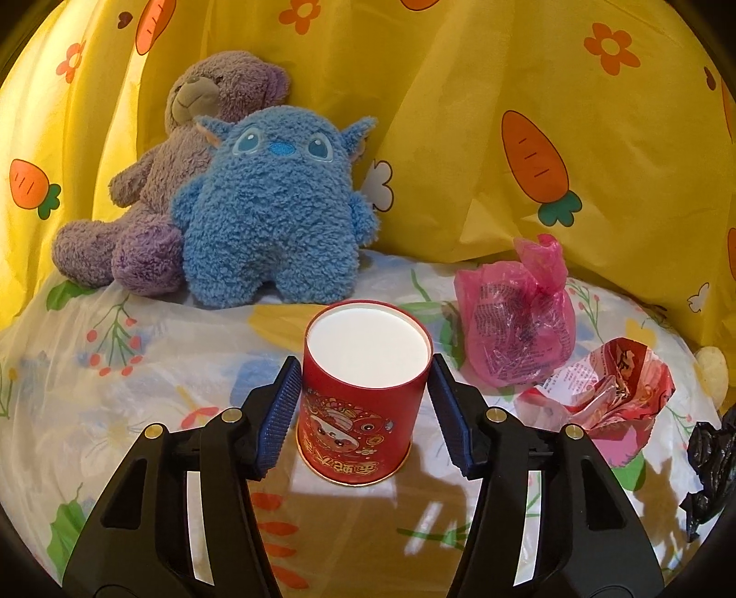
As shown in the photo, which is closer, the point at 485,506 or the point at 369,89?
the point at 485,506

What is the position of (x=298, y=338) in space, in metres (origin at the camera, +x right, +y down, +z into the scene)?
(-0.049, 0.033, 0.202)

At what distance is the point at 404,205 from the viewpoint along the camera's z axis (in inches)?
10.80

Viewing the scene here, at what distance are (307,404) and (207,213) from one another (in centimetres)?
18.0

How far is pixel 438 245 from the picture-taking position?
284 mm

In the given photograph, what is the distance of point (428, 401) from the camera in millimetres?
182

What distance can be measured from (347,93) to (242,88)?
0.145 meters

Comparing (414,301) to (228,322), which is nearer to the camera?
(228,322)

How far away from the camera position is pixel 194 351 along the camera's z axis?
0.593ft

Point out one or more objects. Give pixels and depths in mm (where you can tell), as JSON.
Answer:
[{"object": "upright red paper cup", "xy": [361, 395], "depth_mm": 94}, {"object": "red wrapper", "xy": [606, 391]}]

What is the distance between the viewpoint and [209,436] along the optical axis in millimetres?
64

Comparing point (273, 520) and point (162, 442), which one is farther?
point (273, 520)

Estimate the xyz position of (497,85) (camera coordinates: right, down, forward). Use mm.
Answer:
(113, -176, 168)

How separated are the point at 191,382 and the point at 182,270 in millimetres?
108

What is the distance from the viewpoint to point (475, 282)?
0.616ft

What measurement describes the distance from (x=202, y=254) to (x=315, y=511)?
20.6 centimetres

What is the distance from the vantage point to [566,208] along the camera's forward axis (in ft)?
0.957

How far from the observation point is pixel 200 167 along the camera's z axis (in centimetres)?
27.9
